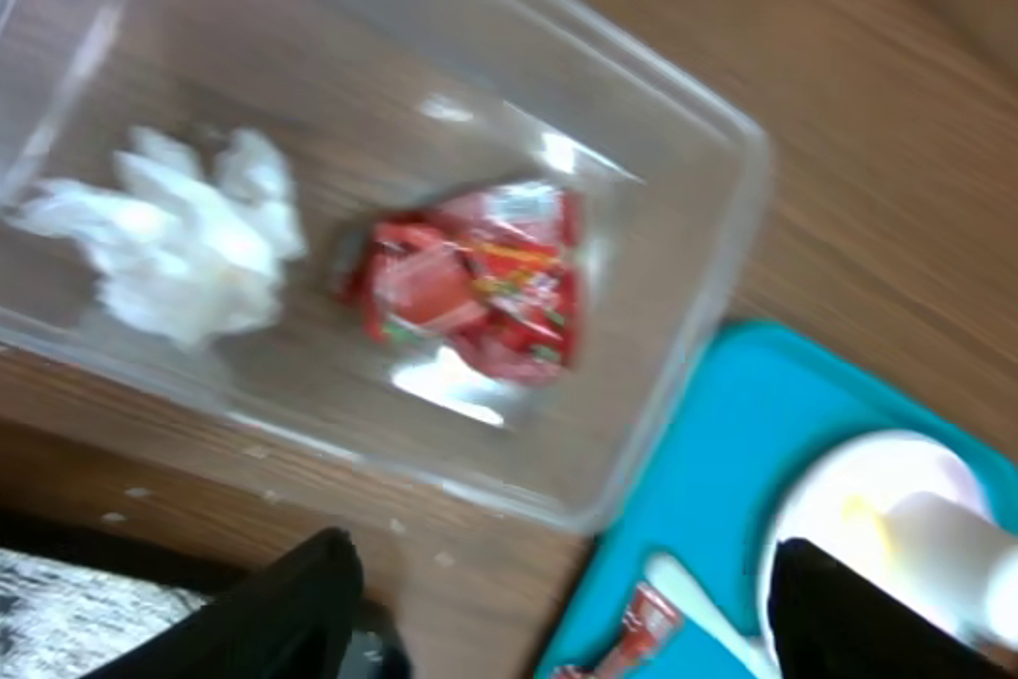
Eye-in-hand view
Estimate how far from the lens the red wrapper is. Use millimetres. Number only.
284

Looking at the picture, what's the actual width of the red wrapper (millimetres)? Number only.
107

